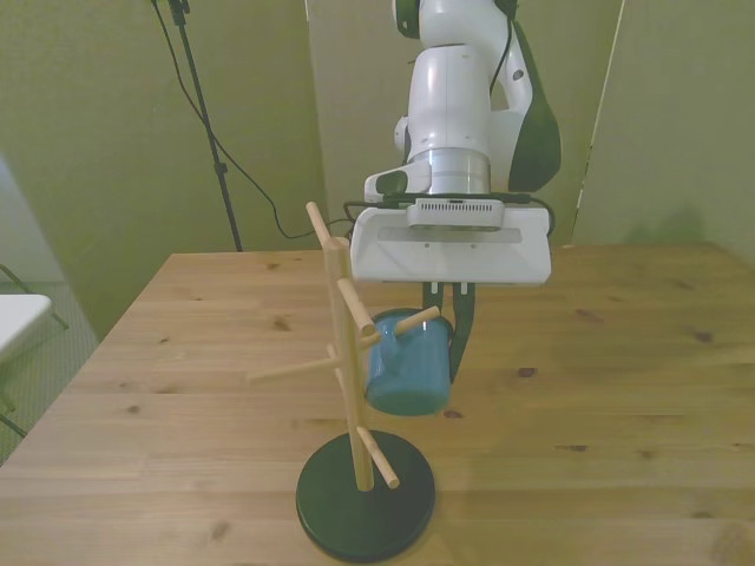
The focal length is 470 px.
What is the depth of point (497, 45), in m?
0.60
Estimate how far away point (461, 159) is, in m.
0.45
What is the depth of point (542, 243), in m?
0.46
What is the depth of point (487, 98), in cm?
47.6
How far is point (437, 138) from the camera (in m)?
0.46
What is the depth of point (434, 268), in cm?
45.8
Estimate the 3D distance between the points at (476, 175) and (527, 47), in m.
0.26
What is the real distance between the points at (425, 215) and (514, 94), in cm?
23.4
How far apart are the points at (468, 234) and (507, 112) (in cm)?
17.8
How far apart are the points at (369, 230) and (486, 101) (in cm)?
17.7
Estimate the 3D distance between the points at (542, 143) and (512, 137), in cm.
3.3
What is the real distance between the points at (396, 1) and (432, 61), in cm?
39.6
